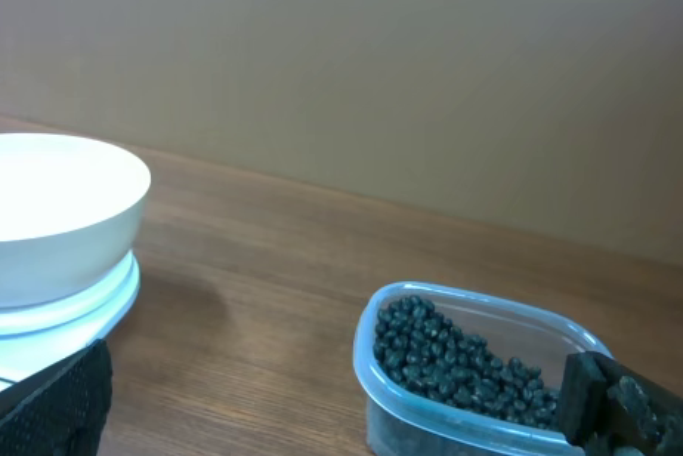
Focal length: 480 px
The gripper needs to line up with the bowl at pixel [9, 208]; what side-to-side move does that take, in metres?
left by 0.266
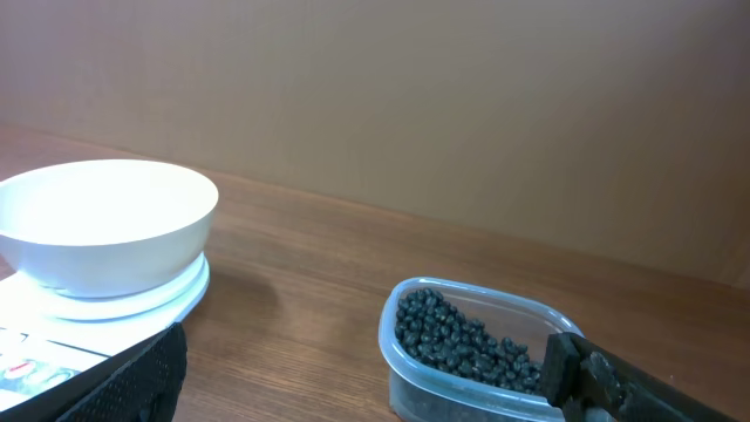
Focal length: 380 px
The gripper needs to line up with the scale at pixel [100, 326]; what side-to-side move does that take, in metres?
left by 0.211
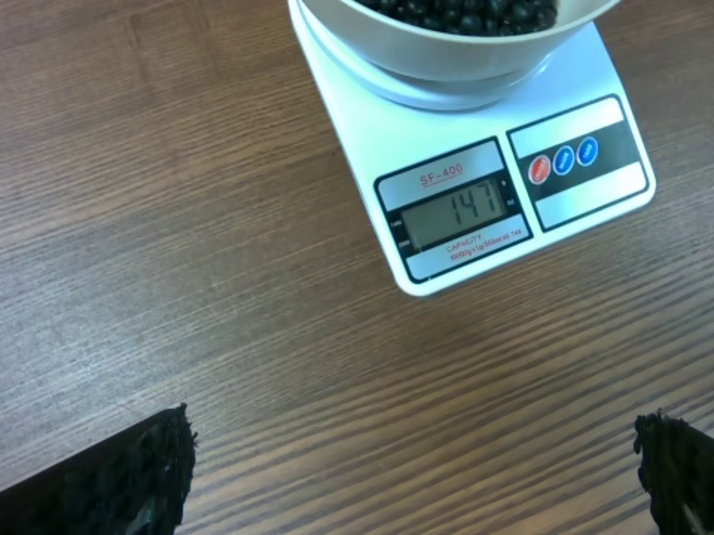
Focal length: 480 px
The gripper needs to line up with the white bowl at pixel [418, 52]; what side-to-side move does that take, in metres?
left by 0.003
